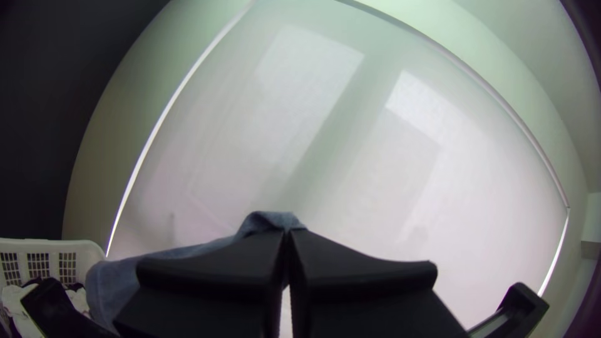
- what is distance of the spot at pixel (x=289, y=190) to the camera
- Approximately 22.2 inches
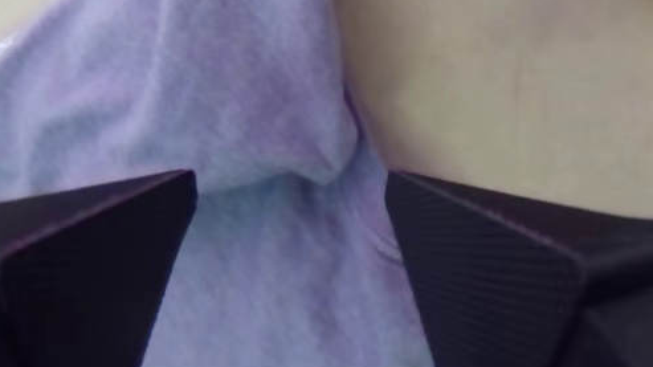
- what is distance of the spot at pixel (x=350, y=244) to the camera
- Approximately 6.9 inches
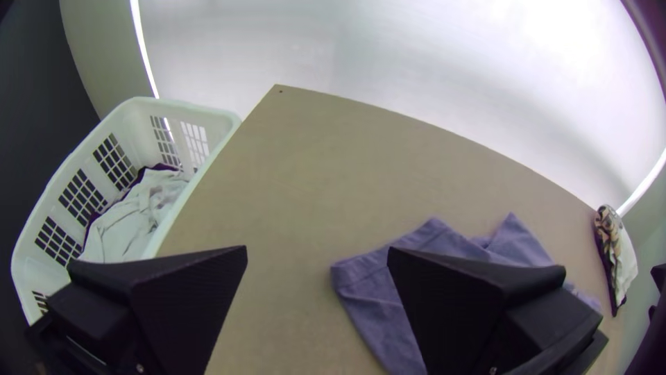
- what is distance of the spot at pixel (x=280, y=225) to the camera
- Approximately 10.9 inches
